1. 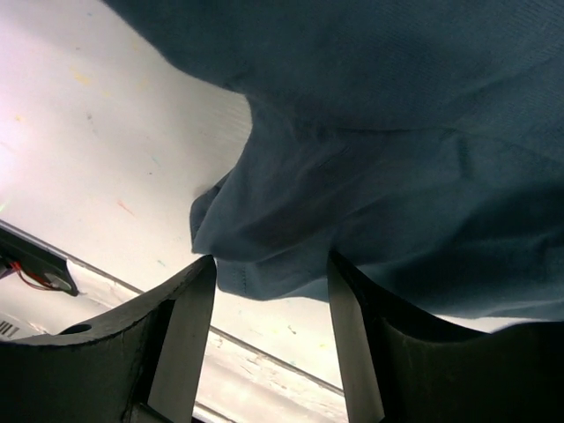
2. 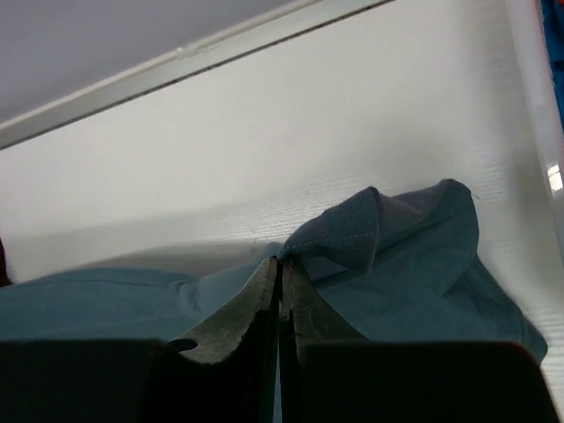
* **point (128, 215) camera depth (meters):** 0.492
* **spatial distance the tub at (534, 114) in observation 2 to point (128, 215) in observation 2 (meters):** 0.421
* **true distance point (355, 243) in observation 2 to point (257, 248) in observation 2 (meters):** 0.269
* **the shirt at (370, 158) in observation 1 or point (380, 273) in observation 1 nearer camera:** shirt at (370, 158) in observation 1
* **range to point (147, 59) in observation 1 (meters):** 0.125
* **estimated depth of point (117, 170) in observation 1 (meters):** 0.187
